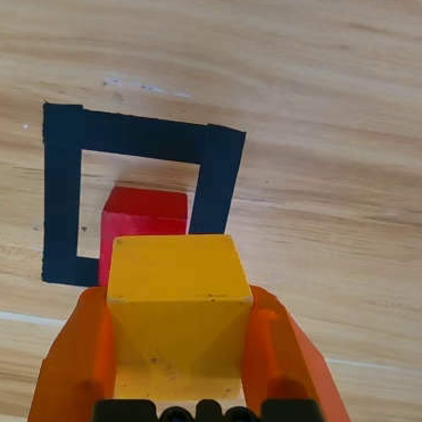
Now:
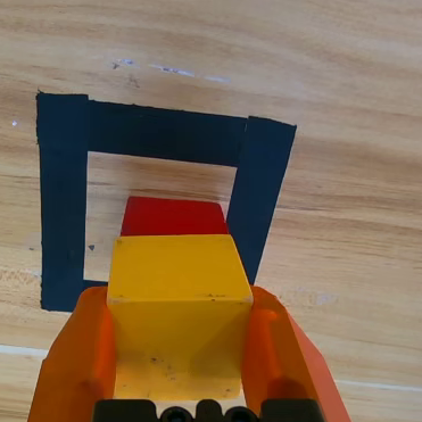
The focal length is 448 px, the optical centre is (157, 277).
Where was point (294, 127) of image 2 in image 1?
[244, 134]
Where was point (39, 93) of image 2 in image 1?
[45, 103]
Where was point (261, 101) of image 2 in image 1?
[217, 112]
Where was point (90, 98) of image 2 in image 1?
[84, 107]
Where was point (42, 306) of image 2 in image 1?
[43, 279]
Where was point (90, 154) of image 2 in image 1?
[83, 151]
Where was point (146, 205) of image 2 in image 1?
[128, 194]
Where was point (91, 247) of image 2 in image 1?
[84, 228]
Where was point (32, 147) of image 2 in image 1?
[38, 145]
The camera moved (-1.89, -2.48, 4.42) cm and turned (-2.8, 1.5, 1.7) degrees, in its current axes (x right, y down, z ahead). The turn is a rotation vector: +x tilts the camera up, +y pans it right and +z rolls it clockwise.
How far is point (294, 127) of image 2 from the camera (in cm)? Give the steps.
Same point in image 1: (244, 134)
Lens distortion: small
Without the rotation = (244, 134) rotated by (2.8, -1.5, -1.7) degrees = (229, 108)
Parallax in x = 229 - 294 = -65 px
Pixels from centre = 229 - 157 = 72 px
Depth = (focal length * move right - pixels from centre * move ahead) / parallax = (448 * (-1.89) - 72 * 4.42) / (-65) = (-846.72 - 318.24) / (-65) = -1164.96 / (-65) = 17.9 cm
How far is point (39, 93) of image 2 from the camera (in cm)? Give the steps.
Same point in image 1: (45, 103)
Lens distortion: small
Without the rotation = (45, 103) rotated by (2.8, -1.5, -1.7) degrees = (24, 80)
Parallax in x = 24 - 39 = -15 px
Pixels from centre = 24 - 157 = -133 px
Depth = (focal length * move right - pixels from centre * move ahead) / parallax = (448 * (-1.89) - (-133) * 4.42) / (-15) = (-846.72 - (-587.86)) / (-15) = -258.86 / (-15) = 17.3 cm
